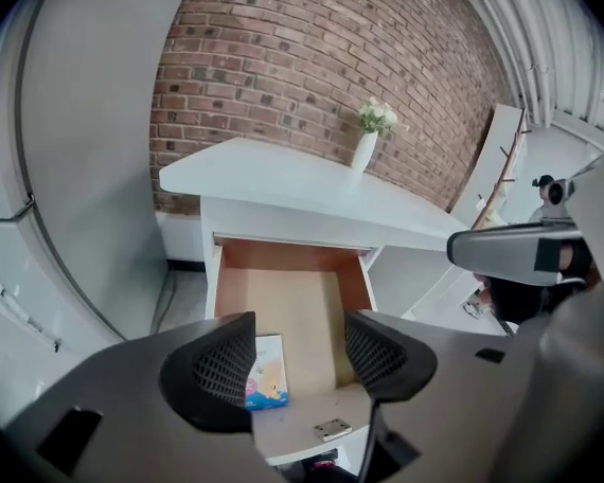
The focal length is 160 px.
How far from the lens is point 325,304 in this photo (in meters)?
0.342

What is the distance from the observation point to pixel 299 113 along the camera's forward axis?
555 millimetres

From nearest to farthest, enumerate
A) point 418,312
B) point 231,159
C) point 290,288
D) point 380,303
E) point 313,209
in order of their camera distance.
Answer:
point 313,209
point 231,159
point 290,288
point 380,303
point 418,312

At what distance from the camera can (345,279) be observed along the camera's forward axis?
1.177 ft

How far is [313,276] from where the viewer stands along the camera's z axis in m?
0.368

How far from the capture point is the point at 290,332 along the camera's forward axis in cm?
29.0

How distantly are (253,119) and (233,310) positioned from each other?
66.8 cm

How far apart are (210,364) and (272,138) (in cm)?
73.2

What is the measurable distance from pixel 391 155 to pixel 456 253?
3.054 feet

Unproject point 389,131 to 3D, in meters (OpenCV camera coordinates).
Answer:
(0.463, -0.583, 0.681)

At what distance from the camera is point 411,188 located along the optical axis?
37.76 inches

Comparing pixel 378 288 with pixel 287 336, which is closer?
pixel 287 336

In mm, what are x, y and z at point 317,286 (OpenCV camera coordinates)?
(35, 103, 359)

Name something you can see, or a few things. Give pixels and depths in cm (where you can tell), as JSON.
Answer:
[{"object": "small metal plate", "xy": [332, 429]}, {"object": "drawer", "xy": [291, 296], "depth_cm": 32.9}]

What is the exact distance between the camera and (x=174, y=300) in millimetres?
720

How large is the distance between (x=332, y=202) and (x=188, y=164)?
0.507ft

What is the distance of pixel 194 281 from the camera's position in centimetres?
84.0

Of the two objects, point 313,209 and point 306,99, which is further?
point 306,99
